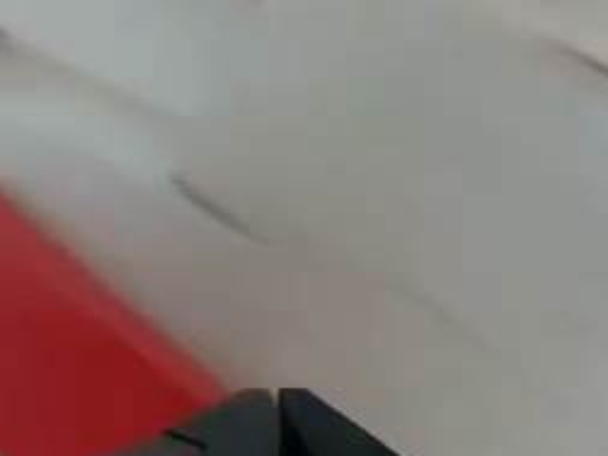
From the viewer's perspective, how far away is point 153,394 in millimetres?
122

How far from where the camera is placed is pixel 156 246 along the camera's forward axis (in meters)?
0.131

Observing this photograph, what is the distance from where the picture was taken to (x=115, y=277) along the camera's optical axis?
131 millimetres

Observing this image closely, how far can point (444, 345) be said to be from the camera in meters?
0.133

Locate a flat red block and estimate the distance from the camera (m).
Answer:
(23, 340), 0.121 m

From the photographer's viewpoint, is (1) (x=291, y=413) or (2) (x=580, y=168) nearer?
(1) (x=291, y=413)

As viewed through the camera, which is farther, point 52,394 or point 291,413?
point 52,394

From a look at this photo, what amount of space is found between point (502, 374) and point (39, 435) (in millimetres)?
77

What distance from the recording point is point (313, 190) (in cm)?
13.1

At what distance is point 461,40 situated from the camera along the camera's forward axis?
0.426 ft

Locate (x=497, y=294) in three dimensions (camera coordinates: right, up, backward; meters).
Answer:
(0.031, -0.011, -0.132)

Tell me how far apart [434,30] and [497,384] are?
0.058m

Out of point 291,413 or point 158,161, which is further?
point 158,161

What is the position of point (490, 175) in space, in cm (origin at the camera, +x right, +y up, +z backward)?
(2.9, 0.8, -13.1)

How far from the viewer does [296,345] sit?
0.434 ft

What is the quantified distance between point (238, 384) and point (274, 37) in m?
0.058

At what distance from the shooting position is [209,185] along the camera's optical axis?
0.428 ft
